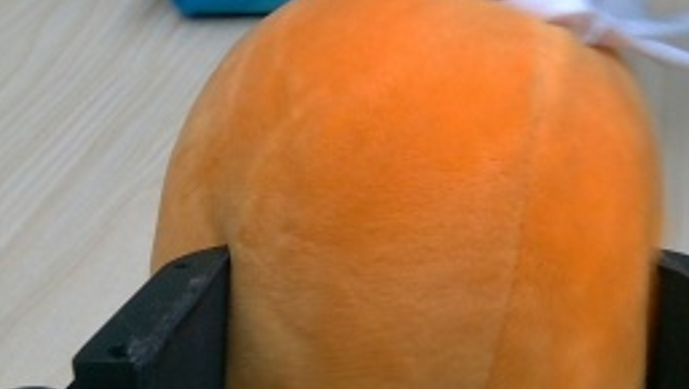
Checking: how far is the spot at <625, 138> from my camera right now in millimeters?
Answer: 85 mm.
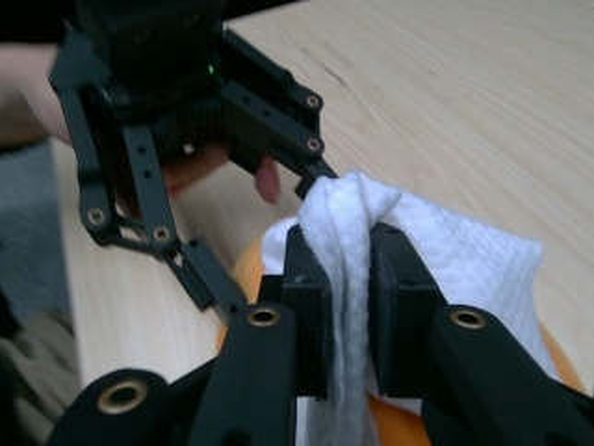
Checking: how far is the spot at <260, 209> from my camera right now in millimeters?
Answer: 287 mm.
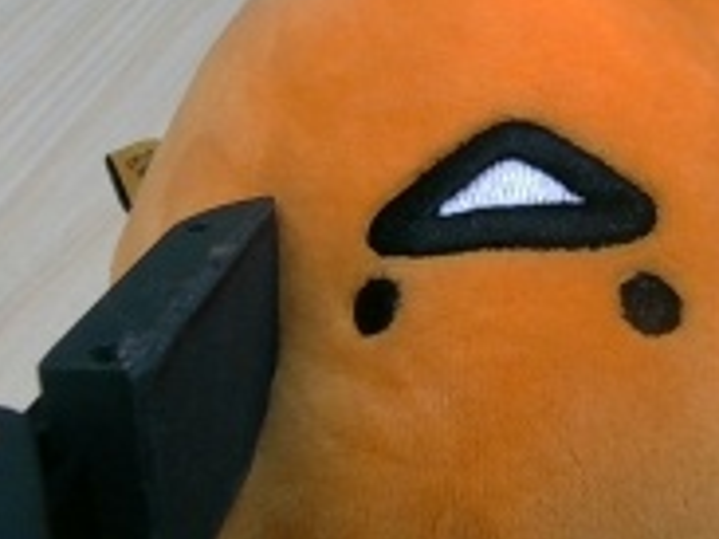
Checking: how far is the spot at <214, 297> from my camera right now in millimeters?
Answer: 77 mm.
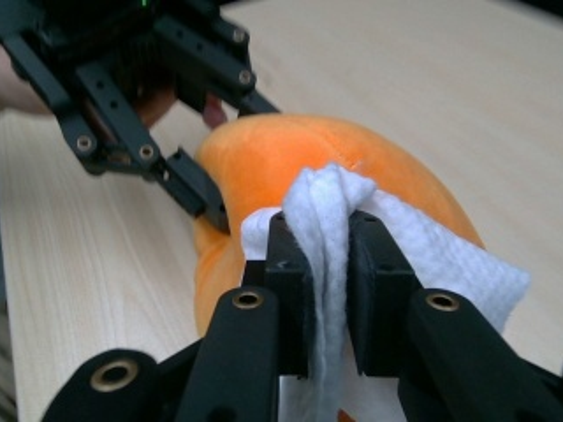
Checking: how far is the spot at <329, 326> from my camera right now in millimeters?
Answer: 81 mm.
